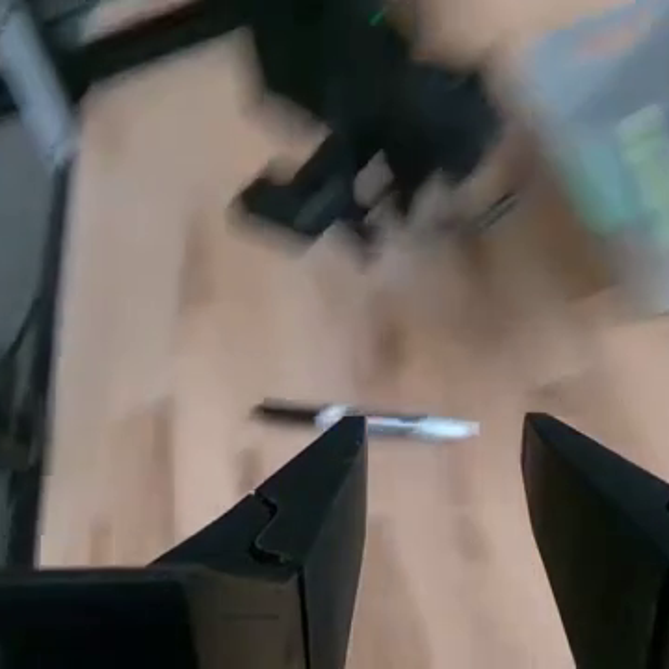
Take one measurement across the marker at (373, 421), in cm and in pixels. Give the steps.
Physical size ≈ 14.4 cm
Opposite edges: (257, 407), (475, 434)
Apparent size = sqrt((475 - 257)^2 + (434 - 407)^2) = 220 px
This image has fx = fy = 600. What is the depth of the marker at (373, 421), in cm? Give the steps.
Depth = focal length * physical size / apparent size = 600 * 14.4 / 220 = 39.3 cm
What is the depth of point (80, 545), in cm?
37.5
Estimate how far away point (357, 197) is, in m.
0.345
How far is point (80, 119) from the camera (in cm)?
63.0
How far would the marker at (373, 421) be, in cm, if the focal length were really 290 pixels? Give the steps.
Depth = focal length * physical size / apparent size = 290 * 14.4 / 220 = 19.0 cm
